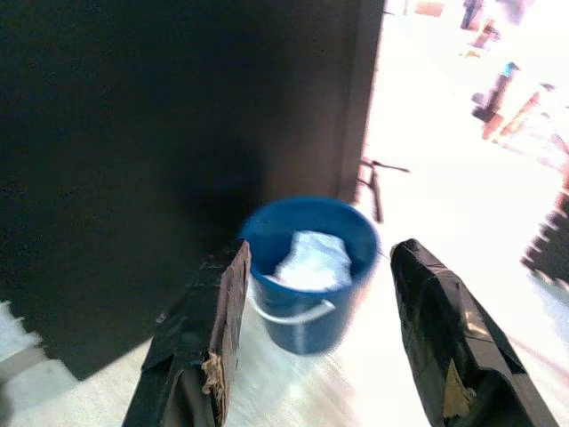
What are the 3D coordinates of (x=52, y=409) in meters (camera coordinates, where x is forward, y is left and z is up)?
(0.754, 0.479, -0.420)

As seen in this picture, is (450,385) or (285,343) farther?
(285,343)

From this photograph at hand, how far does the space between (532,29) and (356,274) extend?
0.904 m

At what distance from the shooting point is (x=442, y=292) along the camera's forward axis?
7.5 cm

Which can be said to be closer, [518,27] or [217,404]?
[217,404]

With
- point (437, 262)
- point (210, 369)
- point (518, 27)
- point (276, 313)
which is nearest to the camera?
point (210, 369)

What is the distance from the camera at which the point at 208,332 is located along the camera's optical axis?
67 millimetres

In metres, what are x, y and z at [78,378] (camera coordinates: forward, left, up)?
(0.776, 0.438, -0.367)

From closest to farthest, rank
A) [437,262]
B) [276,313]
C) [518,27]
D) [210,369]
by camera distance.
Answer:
[210,369] → [437,262] → [276,313] → [518,27]

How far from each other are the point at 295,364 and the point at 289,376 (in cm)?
3.3

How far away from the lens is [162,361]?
65 mm

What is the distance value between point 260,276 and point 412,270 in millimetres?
597

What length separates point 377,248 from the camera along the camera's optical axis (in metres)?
0.718

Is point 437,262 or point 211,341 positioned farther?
point 437,262

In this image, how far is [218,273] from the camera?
8.0cm

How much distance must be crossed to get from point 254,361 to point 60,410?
0.411m

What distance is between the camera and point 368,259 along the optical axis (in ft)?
2.492

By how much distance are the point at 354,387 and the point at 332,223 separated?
1.191ft

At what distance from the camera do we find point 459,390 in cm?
6.6

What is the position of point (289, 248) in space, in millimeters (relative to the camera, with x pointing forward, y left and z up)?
(907, -17, -101)

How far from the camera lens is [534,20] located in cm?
104.3

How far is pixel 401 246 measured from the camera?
0.096 m

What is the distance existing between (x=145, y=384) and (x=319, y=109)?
2.821ft
